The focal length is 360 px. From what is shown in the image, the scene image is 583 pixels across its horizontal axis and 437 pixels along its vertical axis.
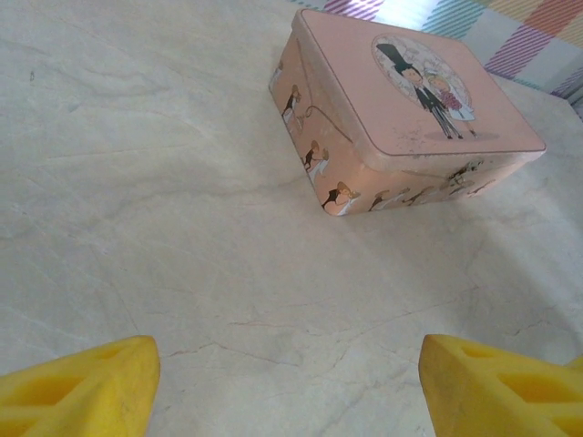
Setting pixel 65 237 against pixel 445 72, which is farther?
pixel 445 72

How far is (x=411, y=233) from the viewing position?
1.161 feet

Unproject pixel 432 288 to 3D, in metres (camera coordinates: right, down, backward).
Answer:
(0.134, 0.063, -0.327)

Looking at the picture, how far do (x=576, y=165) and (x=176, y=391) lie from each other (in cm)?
69.6

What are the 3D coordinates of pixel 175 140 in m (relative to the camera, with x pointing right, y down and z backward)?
(-0.094, -0.067, -0.303)

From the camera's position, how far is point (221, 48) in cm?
39.1

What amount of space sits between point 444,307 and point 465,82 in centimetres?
23.7

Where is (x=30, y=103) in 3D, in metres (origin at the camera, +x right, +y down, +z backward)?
(-0.195, -0.089, -0.270)

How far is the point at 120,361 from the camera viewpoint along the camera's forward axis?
0.244 feet

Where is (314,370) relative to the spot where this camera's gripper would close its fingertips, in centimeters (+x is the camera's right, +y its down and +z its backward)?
(1.9, 6.9, -15.4)

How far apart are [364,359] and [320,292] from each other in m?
0.06

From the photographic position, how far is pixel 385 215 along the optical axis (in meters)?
0.35

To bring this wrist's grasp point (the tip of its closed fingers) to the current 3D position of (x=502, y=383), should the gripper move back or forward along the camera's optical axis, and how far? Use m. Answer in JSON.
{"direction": "back", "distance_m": 0.027}

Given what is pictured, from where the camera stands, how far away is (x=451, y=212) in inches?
15.57

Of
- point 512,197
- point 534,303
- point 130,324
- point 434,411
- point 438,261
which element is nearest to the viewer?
point 434,411

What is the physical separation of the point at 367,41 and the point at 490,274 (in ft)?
0.87

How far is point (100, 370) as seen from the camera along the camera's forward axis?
7.1cm

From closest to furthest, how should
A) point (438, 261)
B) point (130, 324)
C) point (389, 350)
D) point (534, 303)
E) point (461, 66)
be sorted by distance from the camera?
point (130, 324), point (389, 350), point (438, 261), point (534, 303), point (461, 66)

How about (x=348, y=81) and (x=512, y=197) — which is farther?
(x=512, y=197)

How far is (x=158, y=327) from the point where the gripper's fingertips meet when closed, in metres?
0.16

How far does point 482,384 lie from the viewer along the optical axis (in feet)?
0.22

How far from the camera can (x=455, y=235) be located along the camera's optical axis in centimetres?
37.9

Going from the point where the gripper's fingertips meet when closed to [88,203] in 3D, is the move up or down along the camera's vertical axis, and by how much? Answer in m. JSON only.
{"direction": "up", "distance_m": 0.046}

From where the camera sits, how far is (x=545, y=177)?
1.730 feet

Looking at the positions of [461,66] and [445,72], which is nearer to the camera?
[445,72]

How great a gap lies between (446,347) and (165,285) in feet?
0.65

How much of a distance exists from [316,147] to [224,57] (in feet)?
0.52
